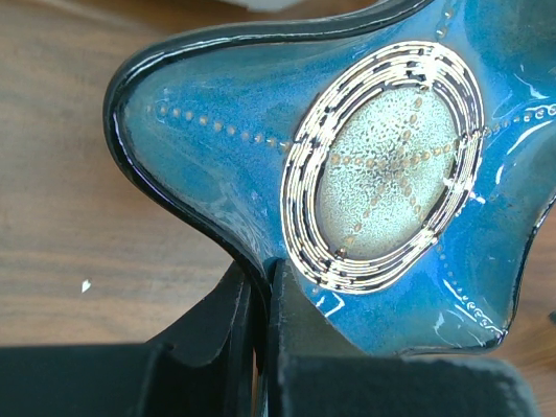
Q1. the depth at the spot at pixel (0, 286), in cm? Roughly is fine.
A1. approximately 27 cm

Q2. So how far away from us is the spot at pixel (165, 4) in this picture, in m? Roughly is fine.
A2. approximately 0.30 m

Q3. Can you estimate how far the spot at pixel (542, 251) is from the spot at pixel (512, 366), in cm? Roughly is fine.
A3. approximately 16 cm

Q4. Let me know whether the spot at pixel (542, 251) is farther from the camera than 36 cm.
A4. yes

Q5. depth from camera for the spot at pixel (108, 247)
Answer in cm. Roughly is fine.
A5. approximately 30 cm

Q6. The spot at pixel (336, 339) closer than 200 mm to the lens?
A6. yes

